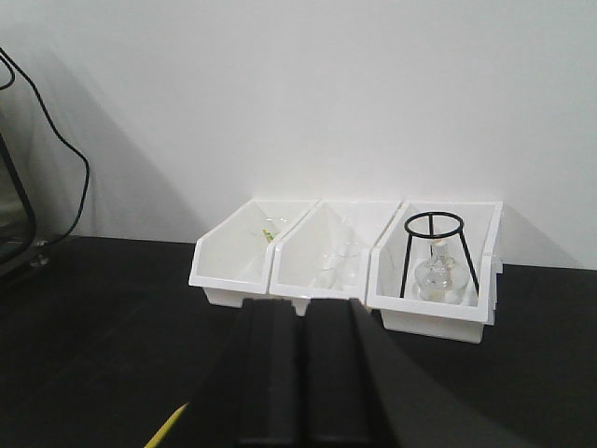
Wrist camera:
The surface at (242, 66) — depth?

0.824m

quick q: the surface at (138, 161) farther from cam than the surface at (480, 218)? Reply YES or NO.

YES

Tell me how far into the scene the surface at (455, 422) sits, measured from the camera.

0.069m

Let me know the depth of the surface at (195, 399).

0.081m

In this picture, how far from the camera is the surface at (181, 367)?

0.669m

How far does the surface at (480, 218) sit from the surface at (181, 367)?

0.506m

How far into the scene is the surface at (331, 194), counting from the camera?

0.857m

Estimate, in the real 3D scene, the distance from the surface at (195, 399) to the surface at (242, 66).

0.802m

